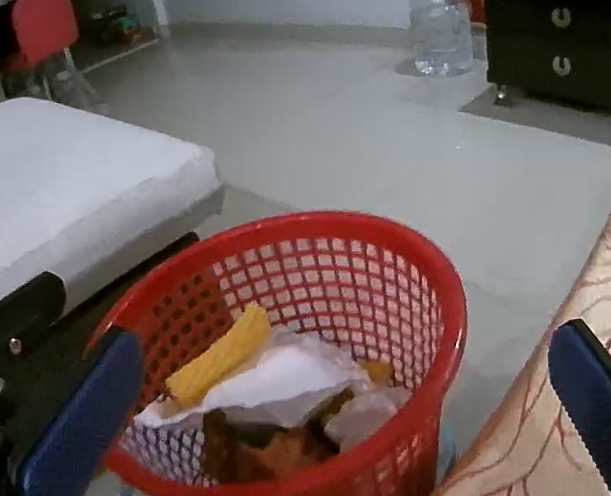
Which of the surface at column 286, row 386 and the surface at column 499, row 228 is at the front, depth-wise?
the surface at column 286, row 386
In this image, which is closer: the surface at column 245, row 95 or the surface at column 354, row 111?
the surface at column 354, row 111
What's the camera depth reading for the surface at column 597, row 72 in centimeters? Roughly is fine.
114cm
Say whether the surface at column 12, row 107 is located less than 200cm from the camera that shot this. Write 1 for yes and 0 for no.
1
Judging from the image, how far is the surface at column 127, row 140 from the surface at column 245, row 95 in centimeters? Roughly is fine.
146cm
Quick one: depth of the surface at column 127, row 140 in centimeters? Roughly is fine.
60cm
